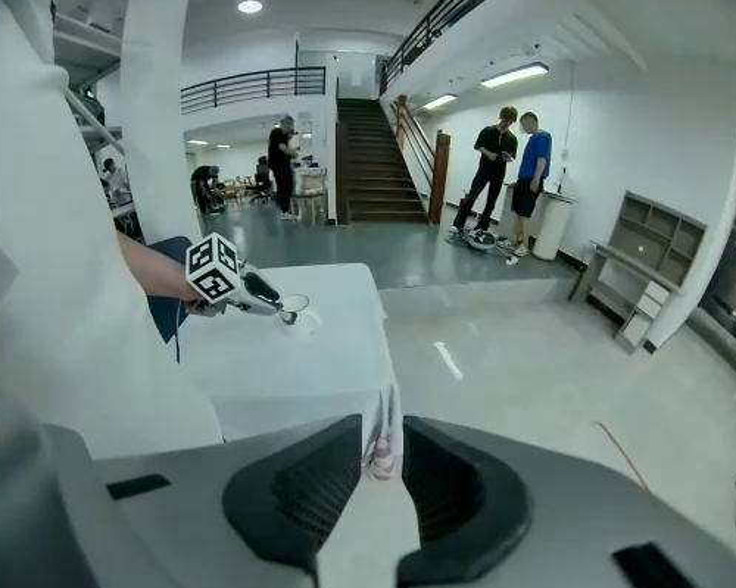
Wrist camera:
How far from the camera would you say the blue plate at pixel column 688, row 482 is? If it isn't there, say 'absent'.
absent
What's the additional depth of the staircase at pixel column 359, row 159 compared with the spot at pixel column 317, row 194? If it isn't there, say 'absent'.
approximately 0.77 m
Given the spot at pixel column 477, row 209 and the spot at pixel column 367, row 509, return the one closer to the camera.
the spot at pixel column 367, row 509
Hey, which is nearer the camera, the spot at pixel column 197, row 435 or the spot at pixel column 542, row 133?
the spot at pixel column 197, row 435
